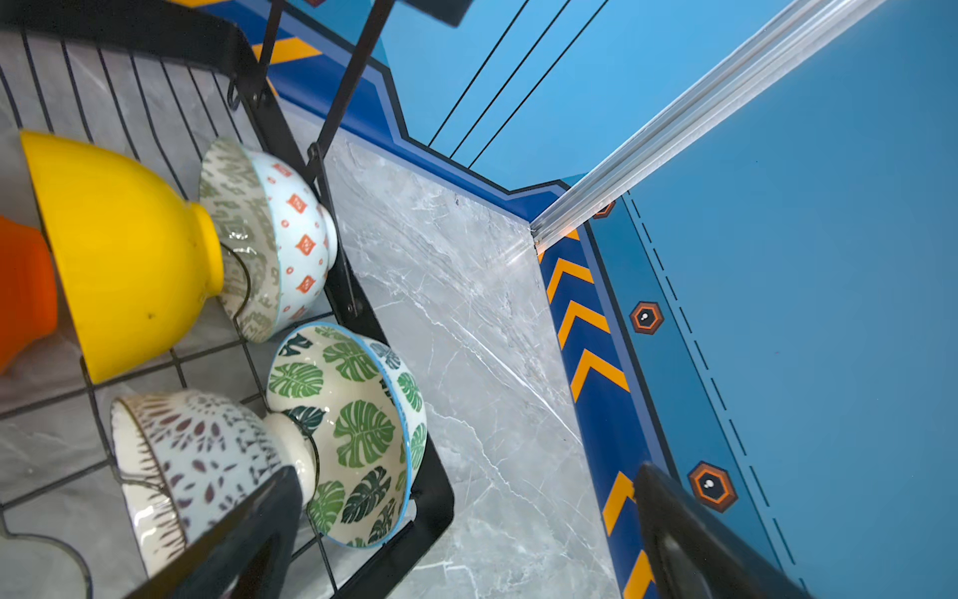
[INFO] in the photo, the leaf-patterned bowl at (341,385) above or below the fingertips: above
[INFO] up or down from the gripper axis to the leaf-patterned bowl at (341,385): down
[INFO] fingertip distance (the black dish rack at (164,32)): 38.8 cm
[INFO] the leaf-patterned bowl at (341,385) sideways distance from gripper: left 9.5 cm
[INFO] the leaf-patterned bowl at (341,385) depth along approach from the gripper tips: 12.8 cm
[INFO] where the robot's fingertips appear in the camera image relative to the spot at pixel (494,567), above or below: above
